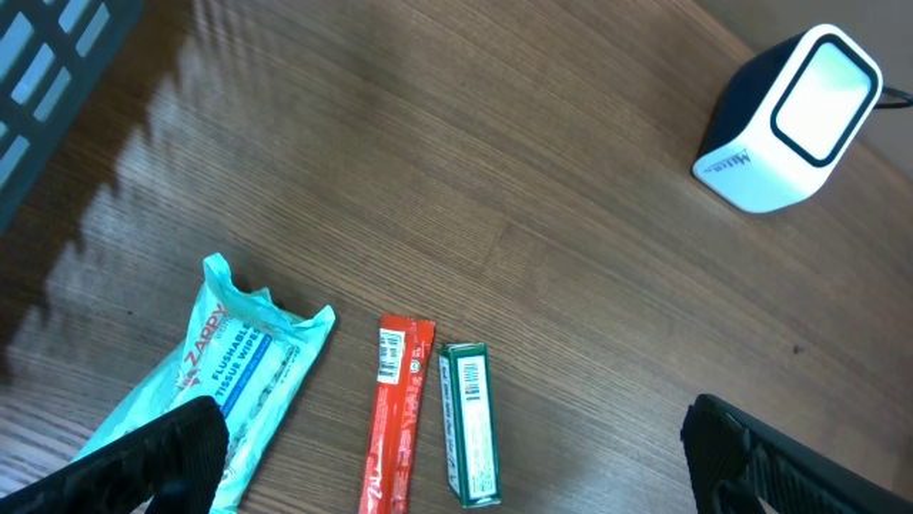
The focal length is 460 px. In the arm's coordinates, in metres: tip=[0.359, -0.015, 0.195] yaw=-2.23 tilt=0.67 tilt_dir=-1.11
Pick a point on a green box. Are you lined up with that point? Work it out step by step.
Green box: pixel (474, 470)
Spot straight below the gripper: (345, 352)
Offset right in the picture ≈ 0.073 m
Offset up in the picture ≈ -0.067 m
Picture right, in the arm's axes = (cos(yaw), sin(yaw)) = (cos(-2.23), sin(-2.23)) = (-0.612, -0.790)
Picture up, in the arm's axes = (-sin(yaw), cos(yaw)) = (0.790, -0.612)
Move = offset right × picture right + offset up × picture up = 0.073 × (-0.612, -0.790) + (-0.067) × (0.790, -0.612) = (-0.098, -0.017) m
Goal = tip + move = (0.359, -0.015) + (-0.098, -0.017) = (0.261, -0.032) m
Distance to move = √((-0.098)² + (-0.017)²) = 0.099 m
Lined up (within 0.02 m)? 0.099 ≥ 0.02, so no
